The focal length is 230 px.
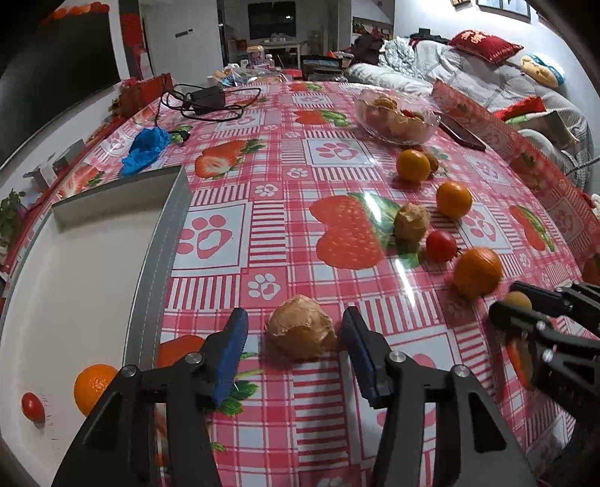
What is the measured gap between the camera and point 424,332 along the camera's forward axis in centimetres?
11.6

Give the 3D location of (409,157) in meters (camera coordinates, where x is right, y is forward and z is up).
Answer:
(0.110, 0.186, 0.093)

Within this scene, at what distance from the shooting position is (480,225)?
16.9 cm

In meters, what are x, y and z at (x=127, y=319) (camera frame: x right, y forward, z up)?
(-0.111, 0.120, -0.042)

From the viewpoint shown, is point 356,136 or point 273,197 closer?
point 273,197

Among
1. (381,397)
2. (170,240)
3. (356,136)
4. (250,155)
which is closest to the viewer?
(381,397)

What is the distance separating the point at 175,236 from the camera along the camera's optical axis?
15.3 cm

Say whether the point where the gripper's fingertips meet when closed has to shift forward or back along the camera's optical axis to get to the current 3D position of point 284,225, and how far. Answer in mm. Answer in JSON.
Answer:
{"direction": "forward", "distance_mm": 38}

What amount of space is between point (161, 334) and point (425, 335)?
158mm

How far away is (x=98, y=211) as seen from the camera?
179 millimetres

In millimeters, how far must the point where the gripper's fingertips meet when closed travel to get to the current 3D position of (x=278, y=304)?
11

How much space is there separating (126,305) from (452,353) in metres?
0.213

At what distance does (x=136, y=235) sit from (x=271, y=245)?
0.122 meters

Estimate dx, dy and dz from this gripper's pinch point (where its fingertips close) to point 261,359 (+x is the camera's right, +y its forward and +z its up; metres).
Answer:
(-0.017, -0.019, -0.019)

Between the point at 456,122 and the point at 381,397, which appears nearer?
the point at 381,397

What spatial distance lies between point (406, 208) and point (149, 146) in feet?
1.082

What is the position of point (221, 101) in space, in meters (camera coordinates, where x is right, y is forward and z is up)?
(-0.144, 0.366, 0.305)

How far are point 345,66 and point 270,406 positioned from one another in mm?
2706

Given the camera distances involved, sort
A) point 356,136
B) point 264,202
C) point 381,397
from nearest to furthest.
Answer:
point 381,397 < point 264,202 < point 356,136

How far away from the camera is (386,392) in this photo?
62mm

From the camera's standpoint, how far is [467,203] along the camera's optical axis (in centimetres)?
15.4

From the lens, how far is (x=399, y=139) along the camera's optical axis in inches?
9.65

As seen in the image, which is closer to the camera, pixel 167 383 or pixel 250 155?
pixel 167 383

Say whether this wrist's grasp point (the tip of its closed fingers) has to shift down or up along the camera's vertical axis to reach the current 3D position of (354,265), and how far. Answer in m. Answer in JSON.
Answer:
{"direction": "up", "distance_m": 0.028}

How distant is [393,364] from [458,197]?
0.523 ft

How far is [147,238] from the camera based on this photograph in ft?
0.535

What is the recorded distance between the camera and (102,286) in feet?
0.441
